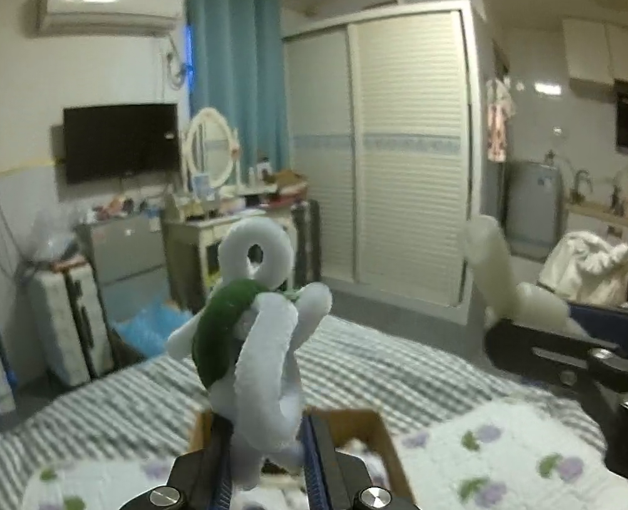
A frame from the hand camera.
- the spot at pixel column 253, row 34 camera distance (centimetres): 251
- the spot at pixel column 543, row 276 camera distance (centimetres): 157
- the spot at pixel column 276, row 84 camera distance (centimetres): 276
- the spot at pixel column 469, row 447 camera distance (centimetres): 47
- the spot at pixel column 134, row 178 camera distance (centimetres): 206
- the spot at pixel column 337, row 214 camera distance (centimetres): 283
